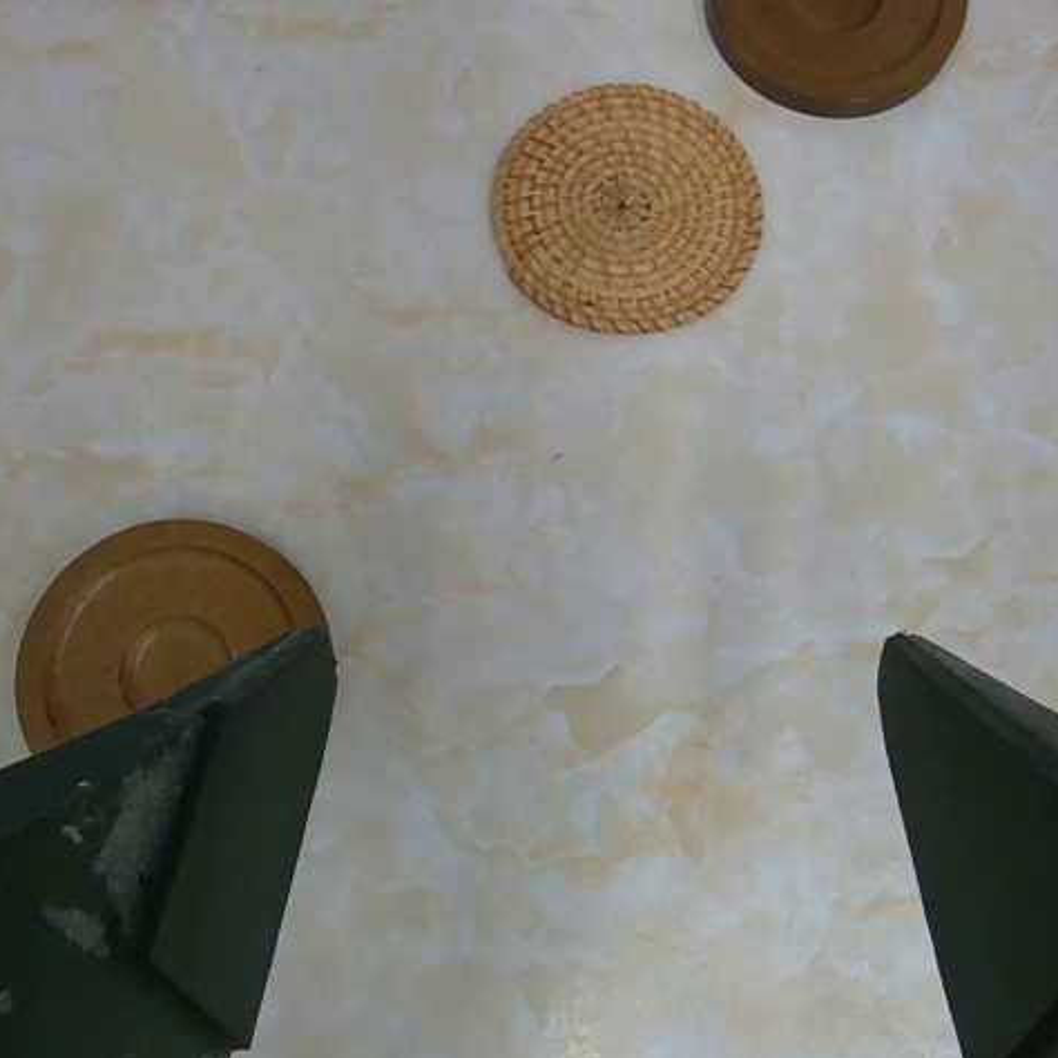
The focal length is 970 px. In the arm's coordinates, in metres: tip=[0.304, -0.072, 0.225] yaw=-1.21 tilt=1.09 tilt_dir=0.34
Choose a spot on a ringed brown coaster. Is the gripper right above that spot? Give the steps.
Ringed brown coaster: pixel (626, 188)
Going straight down, the gripper lands at: (573, 715)
Gap right in the picture ≈ 0.019 m
Gap up in the picture ≈ 0.206 m
Picture right, in the arm's axes = (cos(yaw), sin(yaw)) = (cos(-1.21), sin(-1.21)) = (0.353, -0.936)
Picture up, in the arm's axes = (-sin(yaw), cos(yaw)) = (0.936, 0.353)
Move = gap right × picture right + gap up × picture up = 0.019 × (0.353, -0.936) + 0.206 × (0.936, 0.353) = (0.200, 0.055) m
New position = tip + move = (0.304, -0.072) + (0.200, 0.055) = (0.504, -0.017) m
Length of the move = √(0.200² + 0.055²) = 0.207 m
Lined up (within 0.02 m)? 0.207 ≥ 0.02, so no
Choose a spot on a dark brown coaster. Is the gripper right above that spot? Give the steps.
Dark brown coaster: pixel (835, 56)
Going straight down, the gripper lands at: (573, 715)
Gap right in the picture ≈ 0.104 m
Gap up in the picture ≈ 0.265 m
Picture right, in the arm's axes = (cos(yaw), sin(yaw)) = (cos(-1.21), sin(-1.21)) = (0.353, -0.936)
Picture up, in the arm's axes = (-sin(yaw), cos(yaw)) = (0.936, 0.353)
Move = gap right × picture right + gap up × picture up = 0.104 × (0.353, -0.936) + 0.265 × (0.936, 0.353) = (0.285, -0.004) m
New position = tip + move = (0.304, -0.072) + (0.285, -0.004) = (0.589, -0.076) m
Length of the move = √(0.285² + (-0.004)²) = 0.285 m
Lined up (within 0.02 m)? 0.285 ≥ 0.02, so no
